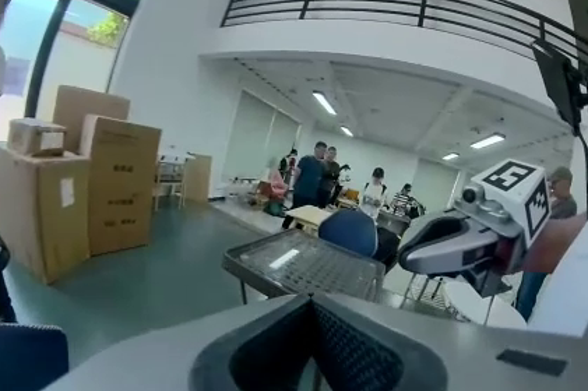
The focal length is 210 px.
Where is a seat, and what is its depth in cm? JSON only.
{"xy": [351, 229], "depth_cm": 157.2}
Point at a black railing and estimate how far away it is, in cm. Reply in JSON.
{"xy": [282, 4], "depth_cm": 261.8}
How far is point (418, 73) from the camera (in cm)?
211.5
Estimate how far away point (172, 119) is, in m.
3.110
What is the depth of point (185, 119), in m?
3.327
